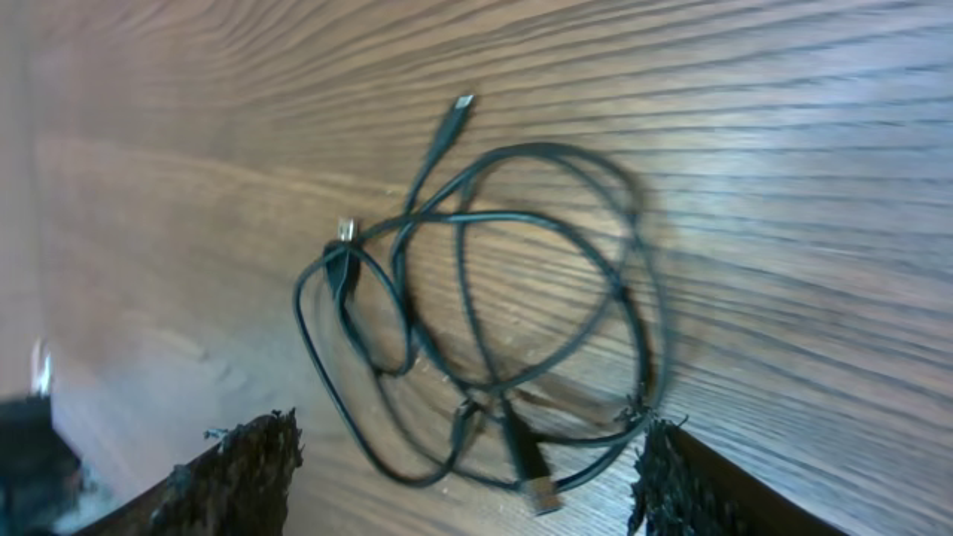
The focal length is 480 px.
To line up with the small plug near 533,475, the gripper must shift right.
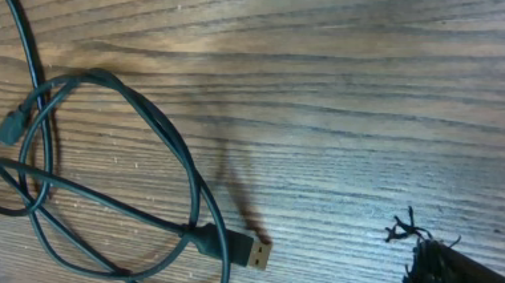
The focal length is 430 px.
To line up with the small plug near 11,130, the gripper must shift left.
